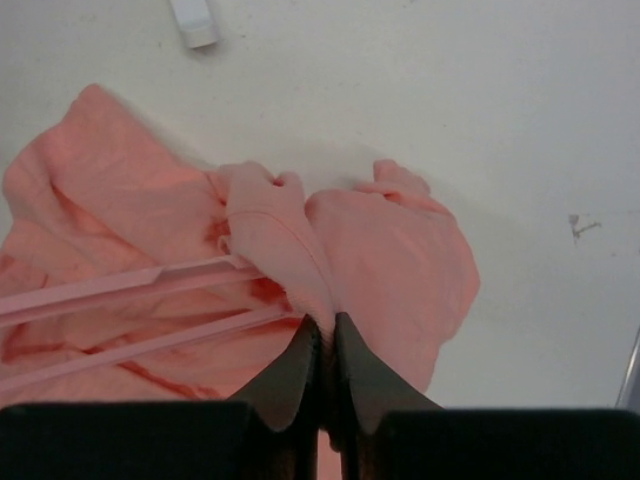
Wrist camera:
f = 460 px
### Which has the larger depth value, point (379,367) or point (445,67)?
Point (445,67)

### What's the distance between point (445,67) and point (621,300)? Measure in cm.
About 29.0 cm

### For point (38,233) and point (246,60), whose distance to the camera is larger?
Point (246,60)

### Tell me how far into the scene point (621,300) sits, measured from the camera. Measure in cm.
About 44.8 cm

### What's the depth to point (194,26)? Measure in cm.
About 39.6 cm

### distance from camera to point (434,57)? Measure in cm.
About 44.3 cm

